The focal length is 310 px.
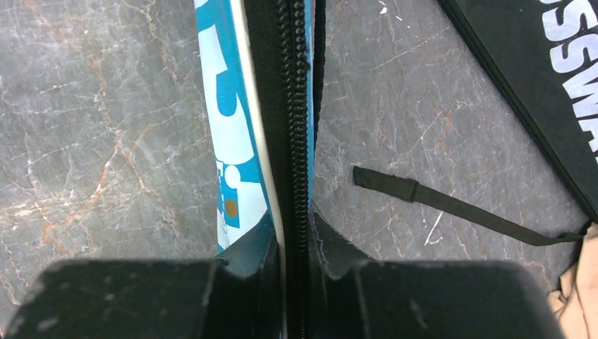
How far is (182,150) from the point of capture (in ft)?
0.769

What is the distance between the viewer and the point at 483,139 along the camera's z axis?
1.117 ft

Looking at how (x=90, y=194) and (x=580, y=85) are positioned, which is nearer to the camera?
(x=90, y=194)

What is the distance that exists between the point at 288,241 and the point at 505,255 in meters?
0.397

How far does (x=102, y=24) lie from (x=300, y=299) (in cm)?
22.2

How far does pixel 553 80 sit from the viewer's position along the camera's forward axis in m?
0.335

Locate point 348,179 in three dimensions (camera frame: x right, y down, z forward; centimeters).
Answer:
(4.8, 0.8, 28.8)

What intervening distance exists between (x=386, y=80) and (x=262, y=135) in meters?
0.232

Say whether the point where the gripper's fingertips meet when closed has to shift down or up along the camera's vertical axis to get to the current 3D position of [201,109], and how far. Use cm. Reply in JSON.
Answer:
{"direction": "up", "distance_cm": 6.4}

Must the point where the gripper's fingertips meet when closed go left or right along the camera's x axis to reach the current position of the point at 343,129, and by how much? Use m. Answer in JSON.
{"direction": "right", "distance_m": 0.043}

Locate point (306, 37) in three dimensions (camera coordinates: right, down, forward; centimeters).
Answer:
(0.2, -3.6, 8.2)

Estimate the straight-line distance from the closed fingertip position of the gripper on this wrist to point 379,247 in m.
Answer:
0.192

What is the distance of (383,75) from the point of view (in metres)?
0.286

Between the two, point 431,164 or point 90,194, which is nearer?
point 90,194

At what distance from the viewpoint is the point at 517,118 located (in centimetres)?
35.5

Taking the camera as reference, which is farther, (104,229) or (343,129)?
(343,129)

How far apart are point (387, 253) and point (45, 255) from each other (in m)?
0.291

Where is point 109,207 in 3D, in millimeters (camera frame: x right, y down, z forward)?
(-138, 27, 222)

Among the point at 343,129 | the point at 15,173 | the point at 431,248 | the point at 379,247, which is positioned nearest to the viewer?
the point at 15,173

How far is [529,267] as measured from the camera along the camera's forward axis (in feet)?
1.311

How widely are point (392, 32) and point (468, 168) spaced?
172 mm

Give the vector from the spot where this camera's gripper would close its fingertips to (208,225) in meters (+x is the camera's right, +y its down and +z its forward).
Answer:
(-0.071, 0.028, 0.099)

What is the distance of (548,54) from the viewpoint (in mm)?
323

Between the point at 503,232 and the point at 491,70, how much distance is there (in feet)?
0.640

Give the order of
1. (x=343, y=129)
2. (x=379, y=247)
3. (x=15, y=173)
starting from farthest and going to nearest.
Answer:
(x=379, y=247) → (x=343, y=129) → (x=15, y=173)

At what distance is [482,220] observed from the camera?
1.171ft

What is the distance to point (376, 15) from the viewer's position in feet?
0.902
